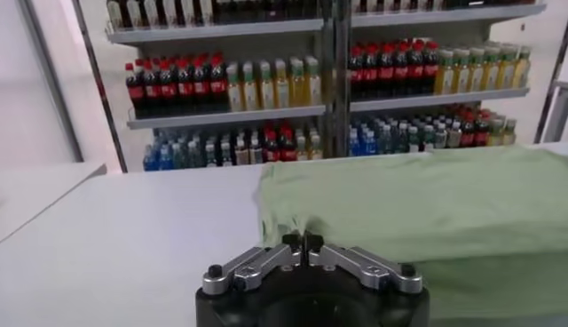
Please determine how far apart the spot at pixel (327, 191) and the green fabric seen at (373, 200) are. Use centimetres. 6.6 centimeters
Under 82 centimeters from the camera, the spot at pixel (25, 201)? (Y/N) Y
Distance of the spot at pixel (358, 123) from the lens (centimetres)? 155.7 centimeters
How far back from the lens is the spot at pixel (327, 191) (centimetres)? 42.8 centimeters
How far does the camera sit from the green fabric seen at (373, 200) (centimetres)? 39.5 centimeters
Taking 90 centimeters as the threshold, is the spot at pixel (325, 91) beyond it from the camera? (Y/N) Y
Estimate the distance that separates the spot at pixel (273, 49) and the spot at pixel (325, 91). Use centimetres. 43.3 centimeters
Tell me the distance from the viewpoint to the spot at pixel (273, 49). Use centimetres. 154.0 centimeters
